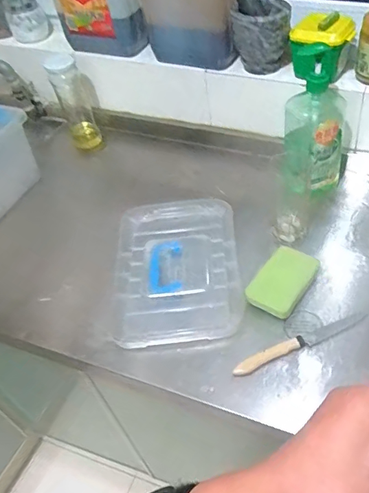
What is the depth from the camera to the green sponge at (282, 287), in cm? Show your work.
Edge pixels: (303, 252), (263, 310)
True span across the line of sight ≈ 10.8 cm
Span in pixels = √((303 − 263)² + (310 − 252)²) = 70 px
Focal length ≈ 460 px
Distance = focal length × true span ÷ span in pixels = 460 × 10.8 ÷ 70 = 71.0 cm
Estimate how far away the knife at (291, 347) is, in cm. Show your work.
Edge pixels: (232, 372), (365, 314)
True span across the line of sight ≈ 20.3 cm
Span in pixels = √((365 − 232)² + (372 − 314)²) = 145 px
Distance = focal length × true span ÷ span in pixels = 460 × 20.3 ÷ 145 = 64.4 cm
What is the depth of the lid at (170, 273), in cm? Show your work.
Edge pixels: (178, 201), (178, 343)
True span across the line of sight ≈ 23.4 cm
Span in pixels = 343 − 201 = 142 px
Distance = focal length × true span ÷ span in pixels = 460 × 23.4 ÷ 142 = 75.8 cm
